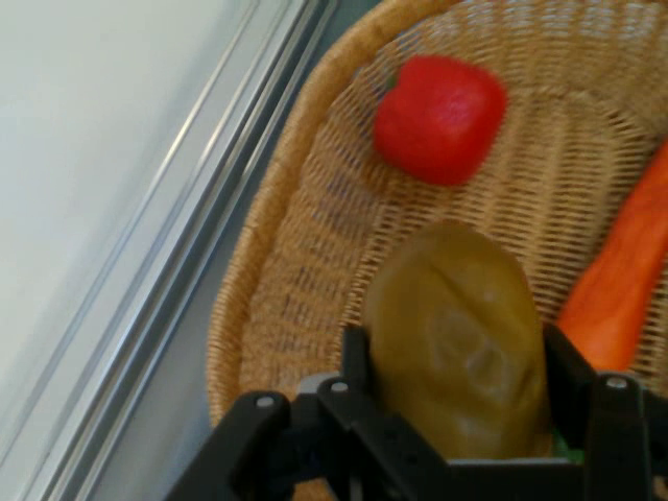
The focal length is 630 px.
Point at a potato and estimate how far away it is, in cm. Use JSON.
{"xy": [459, 338], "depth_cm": 15.4}
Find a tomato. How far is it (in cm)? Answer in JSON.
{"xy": [438, 118], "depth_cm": 33.4}
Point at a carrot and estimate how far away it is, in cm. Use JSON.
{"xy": [621, 287], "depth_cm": 30.7}
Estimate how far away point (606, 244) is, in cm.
32.5
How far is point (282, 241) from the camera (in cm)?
36.0
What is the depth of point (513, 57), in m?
0.407
